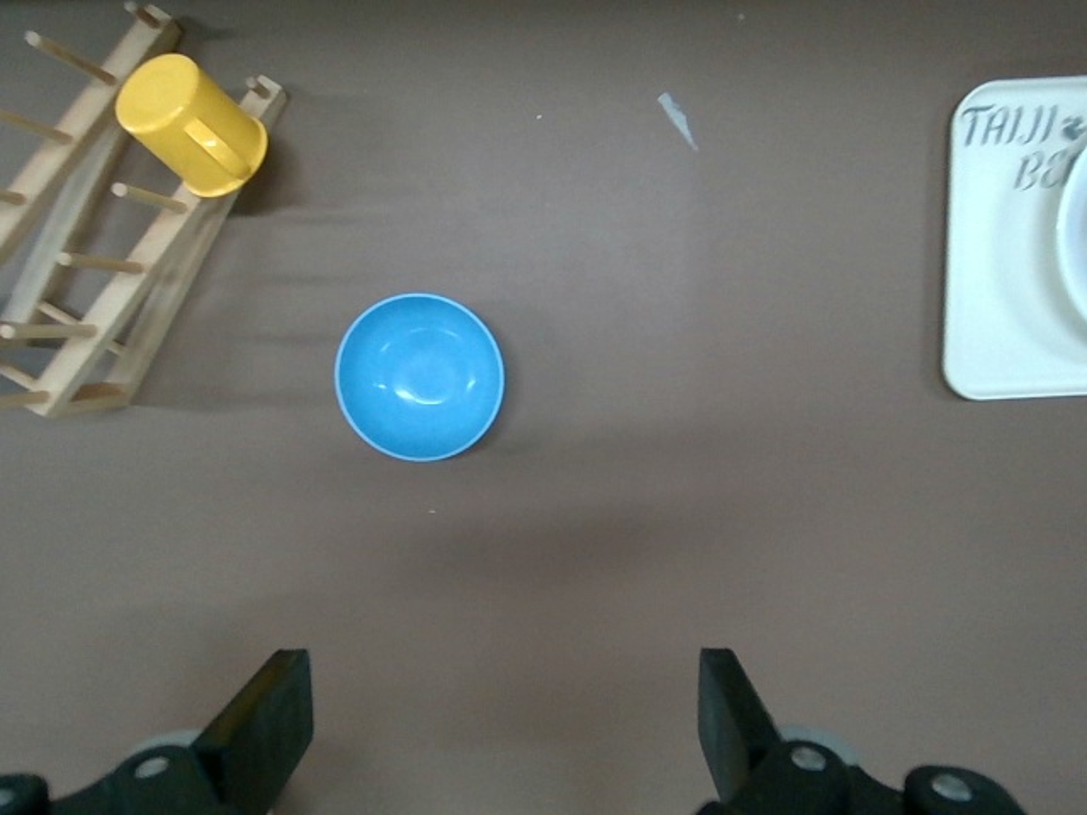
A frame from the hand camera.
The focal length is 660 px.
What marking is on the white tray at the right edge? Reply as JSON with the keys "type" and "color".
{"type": "lettering", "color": "gray"}
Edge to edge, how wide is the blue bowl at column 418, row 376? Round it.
It's about 14 cm across.
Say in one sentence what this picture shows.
It shows a view of a brownish-gray surface with a wooden rack holding a yellow mug, a blue bowl, a white tray with a white dish on it, and two dark gripper parts at the bottom.
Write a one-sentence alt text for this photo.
Two black gripper arms face a tabletop with a blue bowl, a yellow mug on a wooden rack and a white tray.
